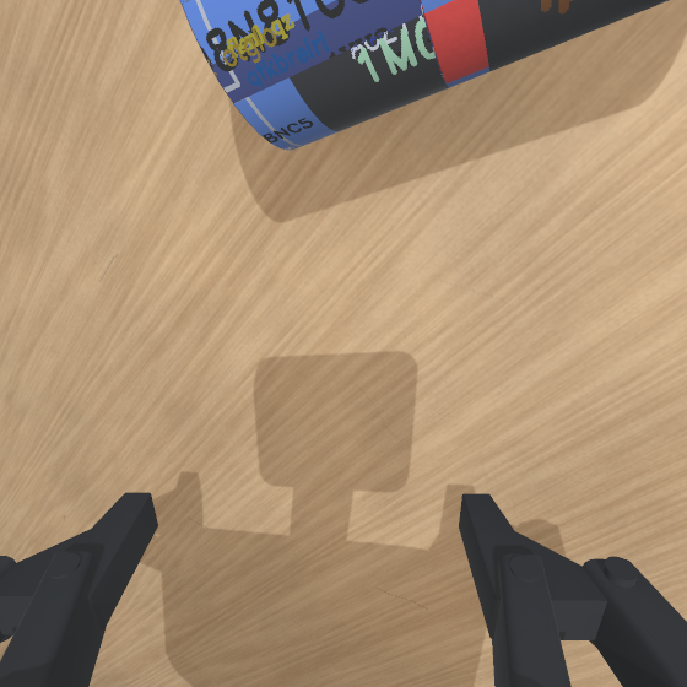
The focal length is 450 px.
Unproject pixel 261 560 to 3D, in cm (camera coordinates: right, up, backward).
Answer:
(-2.5, -6.6, -13.6)

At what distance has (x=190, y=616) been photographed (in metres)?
0.161

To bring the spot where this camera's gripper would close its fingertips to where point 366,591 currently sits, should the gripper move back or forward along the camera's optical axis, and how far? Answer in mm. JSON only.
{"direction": "forward", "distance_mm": 34}

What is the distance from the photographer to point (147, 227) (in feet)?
0.335

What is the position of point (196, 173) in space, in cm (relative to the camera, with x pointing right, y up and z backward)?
(-3.0, 3.5, -9.4)

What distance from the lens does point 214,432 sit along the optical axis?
121 millimetres

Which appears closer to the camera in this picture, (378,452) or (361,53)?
(361,53)

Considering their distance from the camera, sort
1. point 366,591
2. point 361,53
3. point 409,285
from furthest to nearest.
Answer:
1. point 366,591
2. point 409,285
3. point 361,53

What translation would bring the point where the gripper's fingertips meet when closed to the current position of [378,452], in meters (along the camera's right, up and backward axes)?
(0.016, 0.009, -0.013)

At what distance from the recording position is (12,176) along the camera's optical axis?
108 mm

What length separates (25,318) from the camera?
0.126 metres

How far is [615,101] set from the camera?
0.068 metres

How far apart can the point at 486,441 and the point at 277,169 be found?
71 millimetres

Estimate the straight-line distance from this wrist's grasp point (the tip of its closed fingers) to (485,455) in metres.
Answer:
0.041

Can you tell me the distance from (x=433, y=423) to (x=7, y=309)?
121 mm

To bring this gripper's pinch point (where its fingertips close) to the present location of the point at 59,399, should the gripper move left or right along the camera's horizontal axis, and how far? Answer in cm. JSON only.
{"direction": "left", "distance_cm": 7.8}

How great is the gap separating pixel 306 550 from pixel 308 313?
7.2cm

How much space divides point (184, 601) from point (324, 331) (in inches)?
4.79

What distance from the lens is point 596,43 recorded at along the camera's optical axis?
6.6cm

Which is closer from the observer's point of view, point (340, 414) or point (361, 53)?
point (361, 53)

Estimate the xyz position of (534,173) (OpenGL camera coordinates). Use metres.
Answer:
(0.032, 0.028, -0.075)

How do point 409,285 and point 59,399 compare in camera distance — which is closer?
point 409,285

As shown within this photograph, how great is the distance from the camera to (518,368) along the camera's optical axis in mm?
89

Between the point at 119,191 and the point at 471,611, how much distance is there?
0.444 ft

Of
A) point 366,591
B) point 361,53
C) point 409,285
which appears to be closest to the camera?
point 361,53

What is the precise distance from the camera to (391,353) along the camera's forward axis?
9.6 centimetres
